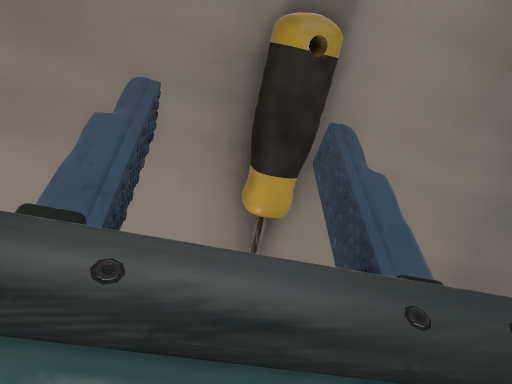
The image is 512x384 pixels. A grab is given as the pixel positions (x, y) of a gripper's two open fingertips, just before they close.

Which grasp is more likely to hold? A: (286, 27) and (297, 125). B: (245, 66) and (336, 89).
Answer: B

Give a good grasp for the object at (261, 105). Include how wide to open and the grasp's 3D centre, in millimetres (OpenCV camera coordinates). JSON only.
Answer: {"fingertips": [[232, 109], [331, 130]], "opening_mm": 54, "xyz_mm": [14, -38, 211]}

